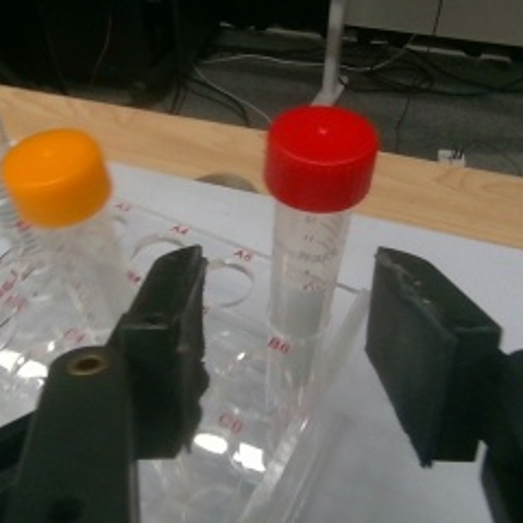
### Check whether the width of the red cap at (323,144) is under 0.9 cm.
No.

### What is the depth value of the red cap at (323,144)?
9 cm.

